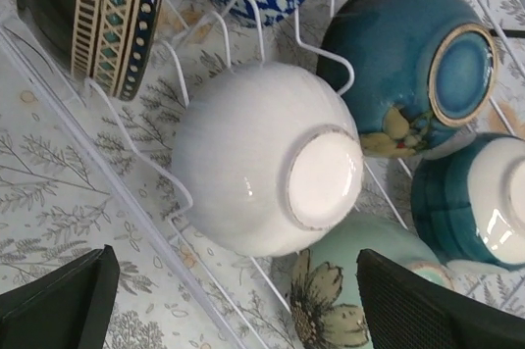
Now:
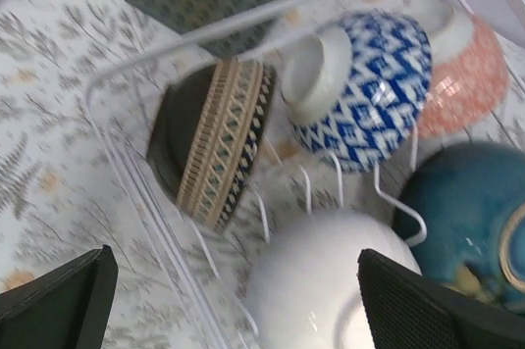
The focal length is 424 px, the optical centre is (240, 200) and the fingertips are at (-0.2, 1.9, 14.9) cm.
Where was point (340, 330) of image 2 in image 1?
[284, 181]
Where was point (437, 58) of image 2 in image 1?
out of view
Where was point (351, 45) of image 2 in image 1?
out of view
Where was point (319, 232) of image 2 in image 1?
[247, 84]
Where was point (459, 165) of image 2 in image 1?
[380, 5]
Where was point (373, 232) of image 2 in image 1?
[305, 78]
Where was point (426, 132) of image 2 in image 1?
out of view
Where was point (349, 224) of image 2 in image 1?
[280, 72]
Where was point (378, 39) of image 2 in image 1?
out of view
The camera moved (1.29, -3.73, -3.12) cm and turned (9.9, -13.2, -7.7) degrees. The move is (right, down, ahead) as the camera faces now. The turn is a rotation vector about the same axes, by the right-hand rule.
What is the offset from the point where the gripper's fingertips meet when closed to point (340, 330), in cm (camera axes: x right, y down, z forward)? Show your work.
Match in image 1: (284, 181)
Lens distortion: small
Corrected for the turn = (284, 181) rotated by (-9.9, 13.2, 7.7) degrees = (385, 269)
Shift in y = 269 - 330 = -61 px
Pixels from centre = 269 - 200 = 69 px
Depth = (focal length * move down - pixels from centre * move ahead) / shift = (424 * (-3.73) - 69 * (-3.12)) / (-61) = (-1581.52 - (-215.28)) / (-61) = -1366.24 / (-61) = 22.4 cm
Right of the camera = (x - centre x) * depth / focal length = (340 - 240) * 22.4 / 424 = 5.3 cm
Down from the camera = (y - centre y) * depth / focal length = (330 - 200) * 22.4 / 424 = 6.9 cm
Offset = (right, down, depth) - fingertips = (5.3, 6.9, 22.4) - (-0.2, 1.9, 14.9) = (5.5, 5.0, 7.5) cm
Between the fingers? no
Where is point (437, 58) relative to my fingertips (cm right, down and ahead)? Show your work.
Match in image 1: out of view, so can't triangulate
Depth ≈ 27.9 cm
Right of the camera ≈ 13.1 cm
Down from the camera ≈ -9.5 cm
Offset = (right, down, depth) - fingertips = (13.1, -9.5, 27.9) - (-0.2, 1.9, 14.9) = (13.3, -11.4, 13.0) cm
Between the fingers? no
